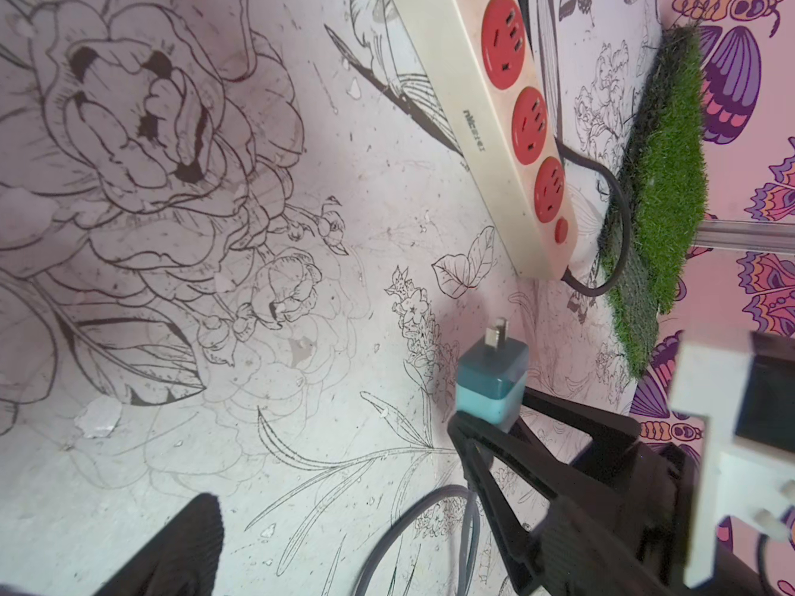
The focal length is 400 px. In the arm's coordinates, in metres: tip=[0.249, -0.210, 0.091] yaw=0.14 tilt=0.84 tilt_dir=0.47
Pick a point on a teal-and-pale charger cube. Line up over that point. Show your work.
Teal-and-pale charger cube: pixel (489, 384)
Spot straight below the gripper: (228, 401)
Offset right in the picture ≈ 0.109 m
Offset up in the picture ≈ -0.015 m, after correcting for the viewing angle (in raw pixels, the point is above the landing spot)
Picture right, in the arm's axes = (cos(yaw), sin(yaw)) = (cos(0.14), sin(0.14)) = (0.990, 0.140)
Picture up, in the arm's axes = (-sin(yaw), cos(yaw)) = (-0.140, 0.990)
Move = offset right × picture right + offset up × picture up = 0.109 × (0.990, 0.140) + (-0.015) × (-0.140, 0.990) = (0.110, 0.000) m
Goal = tip + move = (0.249, -0.210) + (0.110, 0.000) = (0.359, -0.210) m
Distance to move = √(0.110² + 0.000²) = 0.110 m
Lined up to begin with (within 0.02 m)? 0.110 ≥ 0.02, so no
